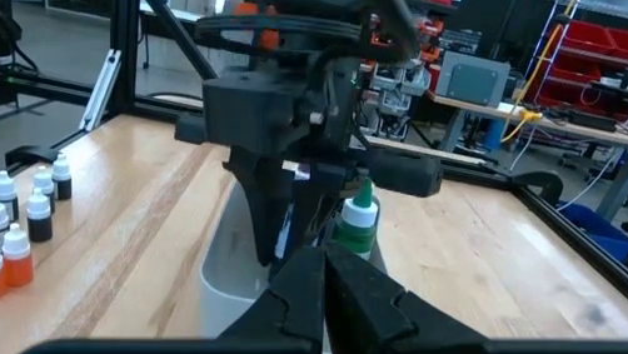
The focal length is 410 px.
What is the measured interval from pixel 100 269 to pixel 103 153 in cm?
25.8

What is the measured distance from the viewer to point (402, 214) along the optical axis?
57.3 centimetres

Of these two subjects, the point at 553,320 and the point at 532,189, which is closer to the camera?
the point at 553,320

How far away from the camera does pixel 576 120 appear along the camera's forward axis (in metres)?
2.452

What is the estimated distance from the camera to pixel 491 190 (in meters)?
0.748

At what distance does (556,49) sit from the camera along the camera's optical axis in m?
3.643

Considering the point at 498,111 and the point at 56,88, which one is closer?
the point at 56,88

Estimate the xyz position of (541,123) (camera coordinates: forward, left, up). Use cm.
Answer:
(225.2, -119.9, 28.5)

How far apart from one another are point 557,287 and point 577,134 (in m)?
2.192

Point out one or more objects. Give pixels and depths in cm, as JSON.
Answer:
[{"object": "green bottle", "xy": [358, 223], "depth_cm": 32.1}]

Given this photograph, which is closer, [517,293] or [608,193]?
[517,293]

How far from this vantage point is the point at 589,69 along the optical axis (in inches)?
148.14

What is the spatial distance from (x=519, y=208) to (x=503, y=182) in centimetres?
7.5

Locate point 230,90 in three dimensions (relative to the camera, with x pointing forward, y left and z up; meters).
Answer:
(0.197, 0.041, 0.042)

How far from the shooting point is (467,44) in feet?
11.877

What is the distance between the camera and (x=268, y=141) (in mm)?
197

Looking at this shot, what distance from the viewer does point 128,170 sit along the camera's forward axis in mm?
504

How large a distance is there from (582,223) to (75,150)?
290.4 centimetres
